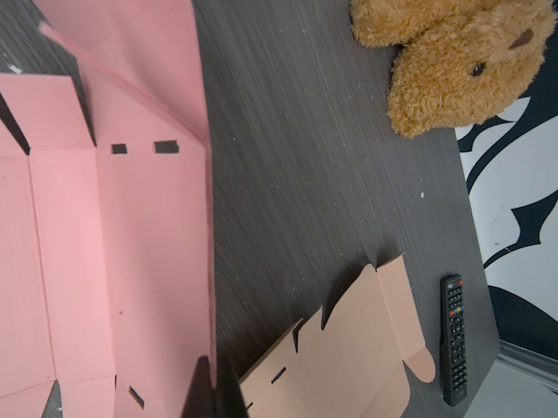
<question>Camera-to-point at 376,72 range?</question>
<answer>about 355 mm</answer>
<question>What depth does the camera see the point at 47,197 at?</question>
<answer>about 146 mm</answer>
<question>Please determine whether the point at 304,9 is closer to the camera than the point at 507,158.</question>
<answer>yes</answer>
